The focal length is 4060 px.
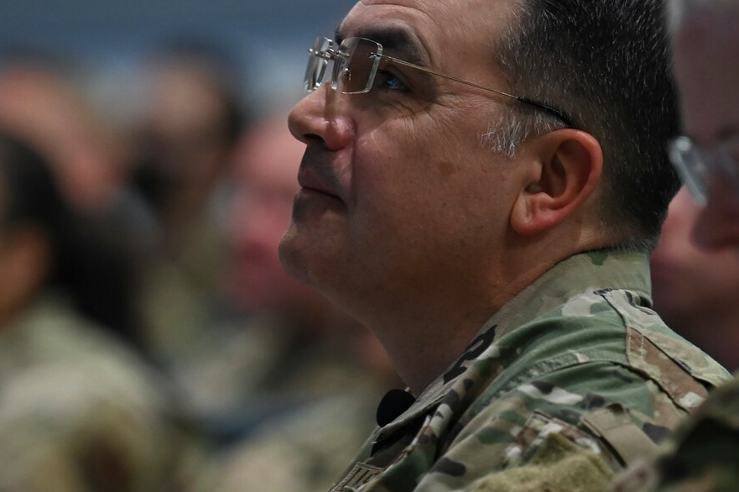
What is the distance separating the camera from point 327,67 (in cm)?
379

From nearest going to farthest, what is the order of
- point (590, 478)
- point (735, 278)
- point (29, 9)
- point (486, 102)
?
point (590, 478)
point (486, 102)
point (735, 278)
point (29, 9)

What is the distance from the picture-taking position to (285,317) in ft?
30.5

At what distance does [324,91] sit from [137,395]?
3.73 metres

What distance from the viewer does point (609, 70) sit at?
3730 mm

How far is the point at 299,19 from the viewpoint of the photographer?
13225mm

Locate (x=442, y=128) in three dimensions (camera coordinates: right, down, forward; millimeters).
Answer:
(65, -104, 3615)

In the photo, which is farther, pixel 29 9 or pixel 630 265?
pixel 29 9

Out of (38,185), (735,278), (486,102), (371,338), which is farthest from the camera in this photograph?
(38,185)

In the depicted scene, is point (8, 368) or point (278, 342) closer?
point (8, 368)

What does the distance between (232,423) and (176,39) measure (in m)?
5.72

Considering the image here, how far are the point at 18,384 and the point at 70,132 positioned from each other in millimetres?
5130

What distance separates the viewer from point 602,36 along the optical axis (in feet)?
12.2

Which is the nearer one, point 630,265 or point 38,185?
point 630,265

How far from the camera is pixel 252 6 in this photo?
13.3 metres

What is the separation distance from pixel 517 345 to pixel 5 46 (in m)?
10.7

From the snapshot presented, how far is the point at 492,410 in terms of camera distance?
10.2 feet

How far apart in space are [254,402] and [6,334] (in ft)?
4.80

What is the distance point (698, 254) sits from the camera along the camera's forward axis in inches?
231

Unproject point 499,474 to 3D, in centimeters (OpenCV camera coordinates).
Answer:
(9, 17, 295)

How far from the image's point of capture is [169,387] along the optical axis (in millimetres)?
7862

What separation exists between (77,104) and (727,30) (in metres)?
10.4

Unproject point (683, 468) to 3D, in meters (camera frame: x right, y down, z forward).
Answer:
(0.20, 0.14, 2.55)
